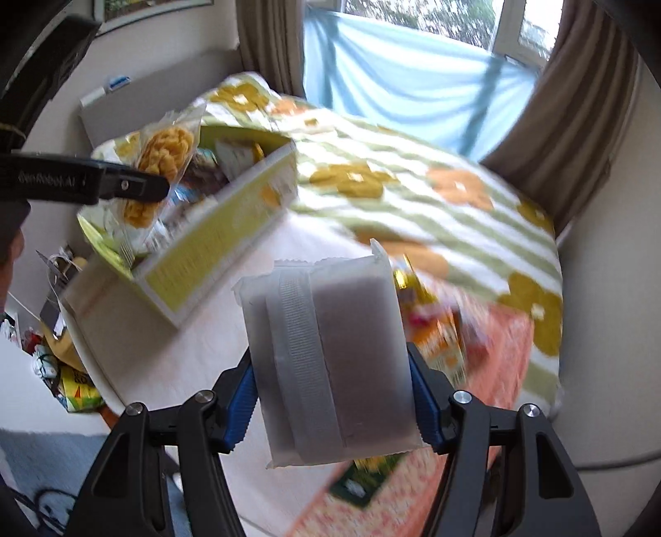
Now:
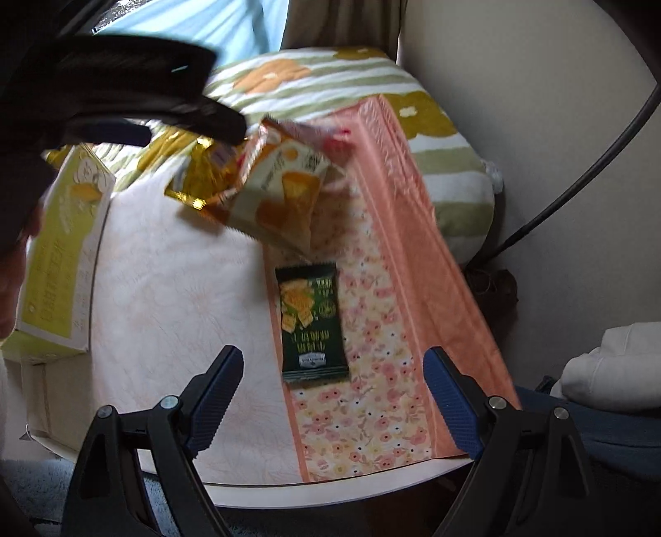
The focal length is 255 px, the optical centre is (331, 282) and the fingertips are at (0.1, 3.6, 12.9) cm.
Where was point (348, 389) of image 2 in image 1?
[357, 515]
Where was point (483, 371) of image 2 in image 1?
out of view
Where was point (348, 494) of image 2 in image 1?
out of view
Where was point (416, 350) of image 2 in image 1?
[410, 520]
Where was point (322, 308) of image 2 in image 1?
[386, 468]
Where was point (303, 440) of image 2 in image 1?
[305, 520]
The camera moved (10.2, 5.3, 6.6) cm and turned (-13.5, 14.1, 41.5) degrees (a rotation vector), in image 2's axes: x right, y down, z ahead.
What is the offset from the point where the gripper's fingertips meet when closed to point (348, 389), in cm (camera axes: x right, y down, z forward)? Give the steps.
Same point in image 1: (357, 515)
Lens distortion: too large to triangulate
Depth by eye ≈ 17.9 cm
Right of the camera ≈ 1.3 cm
Down from the camera ≈ 8.0 cm
From the fingertips = (right, down, depth) − fingertips = (1.3, 8.0, 17.9) − (0.1, 3.6, 12.9) = (1.2, 4.4, 5.0) cm
Would the fingertips close on that exact spot? no
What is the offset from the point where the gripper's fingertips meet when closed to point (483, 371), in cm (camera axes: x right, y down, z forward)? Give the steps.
Same point in image 1: out of view, so can't triangulate
Depth by eye ≈ 12.2 cm
Right of the camera ≈ 8.9 cm
Down from the camera ≈ 5.1 cm
From the fingertips = (right, down, depth) − fingertips = (8.9, 5.1, 12.2) − (0.1, 3.6, 12.9) = (8.8, 1.5, -0.7) cm
Would the fingertips close on that exact spot? no
